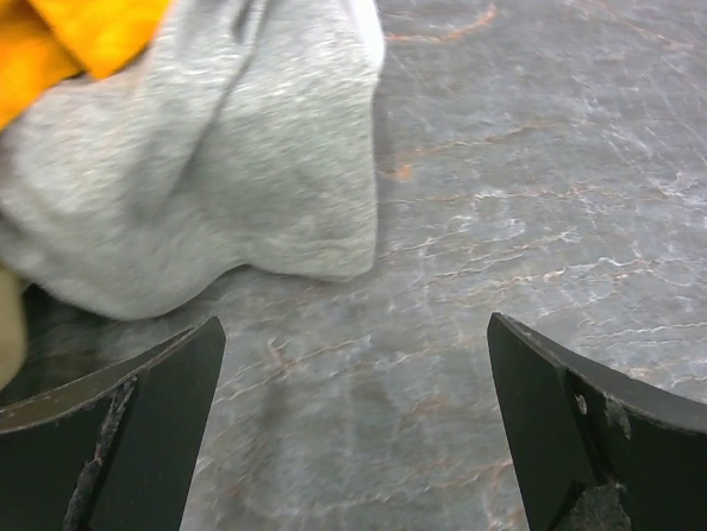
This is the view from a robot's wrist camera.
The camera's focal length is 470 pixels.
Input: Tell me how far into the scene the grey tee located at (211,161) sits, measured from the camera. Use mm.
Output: 170 millimetres
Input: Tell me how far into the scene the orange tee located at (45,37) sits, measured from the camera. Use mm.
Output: 163 millimetres
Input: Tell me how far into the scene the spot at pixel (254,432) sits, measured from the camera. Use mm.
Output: 207 millimetres
